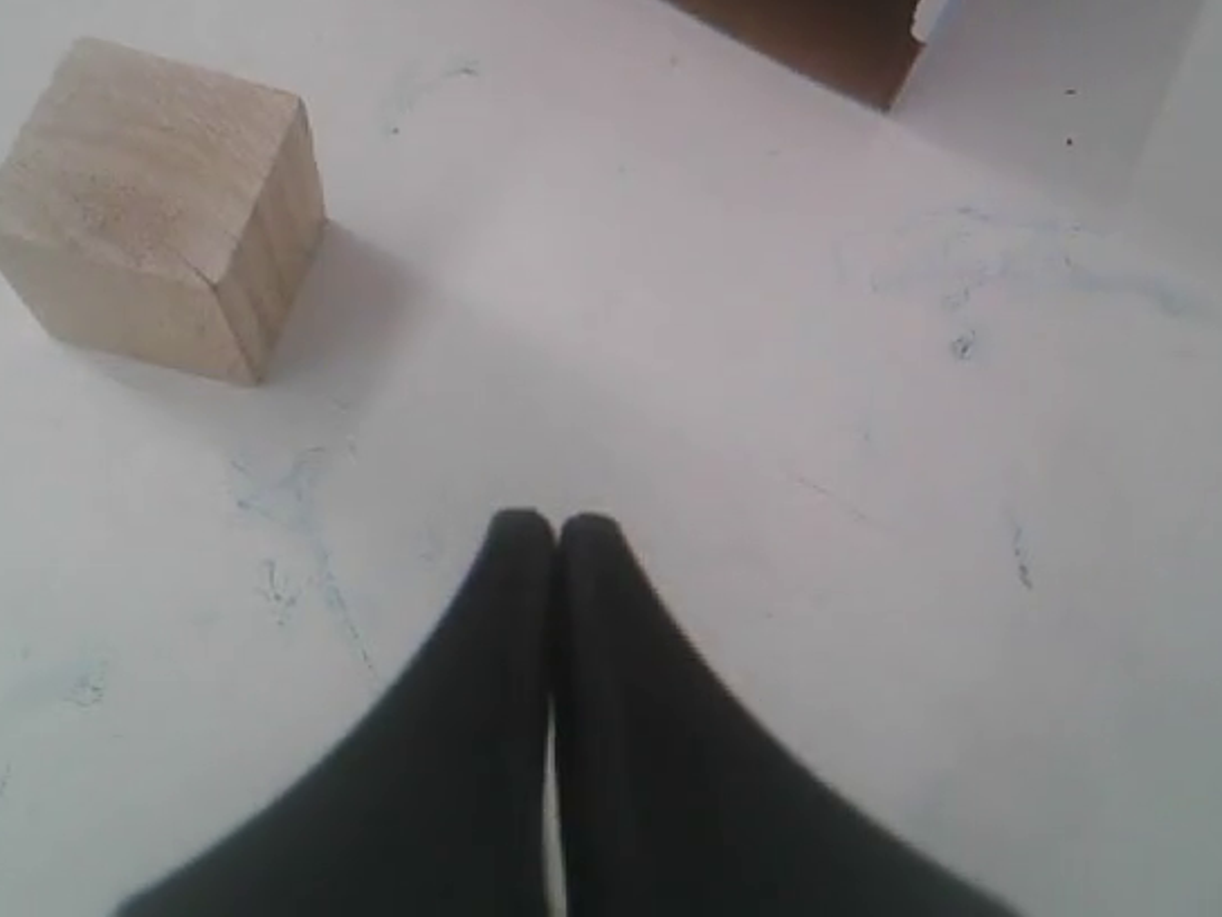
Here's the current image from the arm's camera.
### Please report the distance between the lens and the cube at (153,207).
~27.4 centimetres

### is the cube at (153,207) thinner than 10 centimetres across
yes

